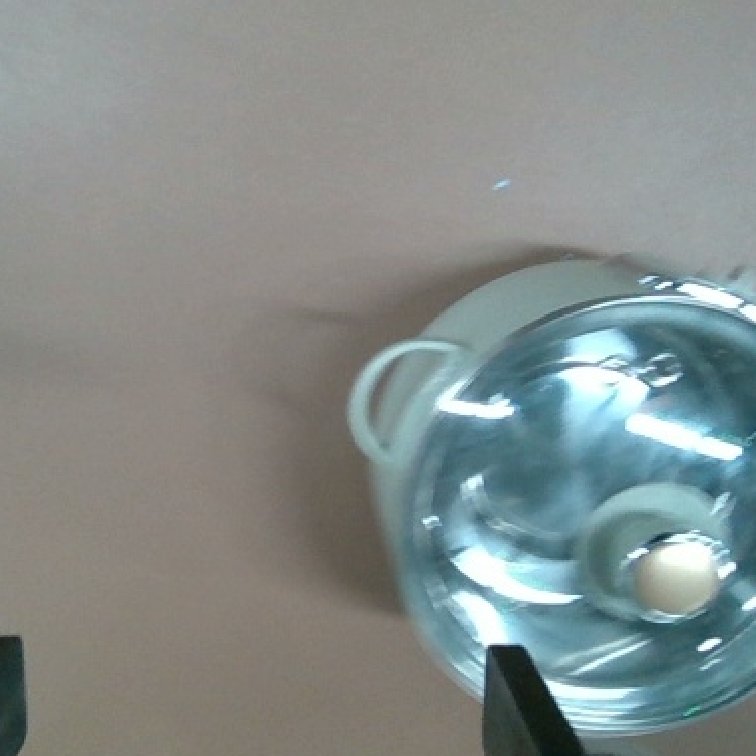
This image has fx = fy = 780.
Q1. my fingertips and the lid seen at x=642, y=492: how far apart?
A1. 25.4 centimetres

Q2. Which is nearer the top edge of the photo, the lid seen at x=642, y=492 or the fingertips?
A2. the lid seen at x=642, y=492

